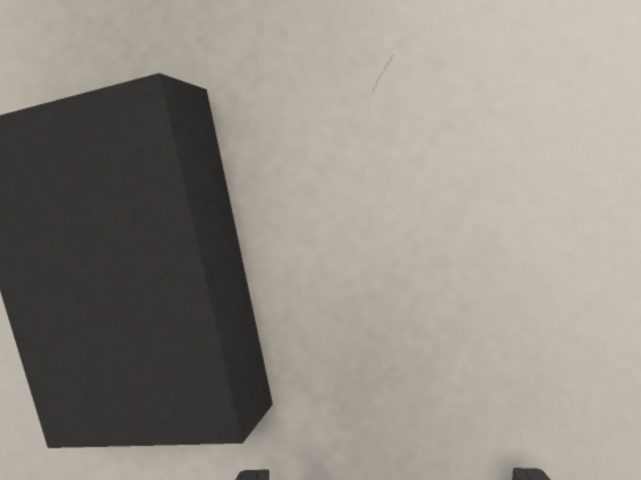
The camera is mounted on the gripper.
Would you say the end effector should go up or down, in its camera view, to point directly at the box at column 120, row 265?
Up
Would you say the end effector should go up or down, in its camera view, to point directly at the spot at column 122, row 60?
Up
Along the approach axis only, how far from the fingertips to the box at column 120, row 265?
1.6 cm
